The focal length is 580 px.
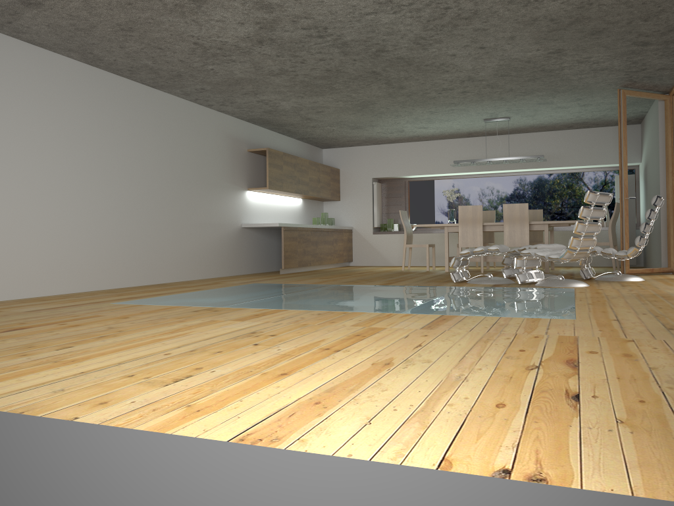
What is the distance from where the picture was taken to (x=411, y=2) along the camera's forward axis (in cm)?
480

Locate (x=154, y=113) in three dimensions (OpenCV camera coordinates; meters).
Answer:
(-2.29, -1.52, 7.31)

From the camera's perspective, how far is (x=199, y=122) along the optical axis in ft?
26.9

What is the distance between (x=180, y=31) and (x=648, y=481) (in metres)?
5.23

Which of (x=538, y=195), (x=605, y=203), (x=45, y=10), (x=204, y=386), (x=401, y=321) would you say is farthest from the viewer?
(x=538, y=195)

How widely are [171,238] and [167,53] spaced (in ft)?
8.30

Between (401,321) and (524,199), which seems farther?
(524,199)

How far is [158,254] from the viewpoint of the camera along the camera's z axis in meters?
7.33

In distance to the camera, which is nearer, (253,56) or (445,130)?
(253,56)

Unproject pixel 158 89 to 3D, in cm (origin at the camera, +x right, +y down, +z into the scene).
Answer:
(-226, -184, 738)

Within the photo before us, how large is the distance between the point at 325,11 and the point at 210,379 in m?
3.73

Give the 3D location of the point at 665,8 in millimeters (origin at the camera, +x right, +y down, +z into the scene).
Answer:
(2808, -1937, 4993)

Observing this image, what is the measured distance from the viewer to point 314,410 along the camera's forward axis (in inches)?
67.4

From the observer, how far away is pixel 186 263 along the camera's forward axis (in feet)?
25.8

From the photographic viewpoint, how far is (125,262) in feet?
22.3

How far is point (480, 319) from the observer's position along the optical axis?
11.9 ft

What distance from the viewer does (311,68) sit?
21.6ft

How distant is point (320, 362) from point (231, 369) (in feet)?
1.20

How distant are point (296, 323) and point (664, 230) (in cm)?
632

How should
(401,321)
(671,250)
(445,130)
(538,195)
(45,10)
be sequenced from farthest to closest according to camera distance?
1. (538,195)
2. (445,130)
3. (671,250)
4. (45,10)
5. (401,321)

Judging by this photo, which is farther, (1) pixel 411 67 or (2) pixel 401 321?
(1) pixel 411 67

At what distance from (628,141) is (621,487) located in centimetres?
740

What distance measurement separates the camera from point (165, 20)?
5088mm
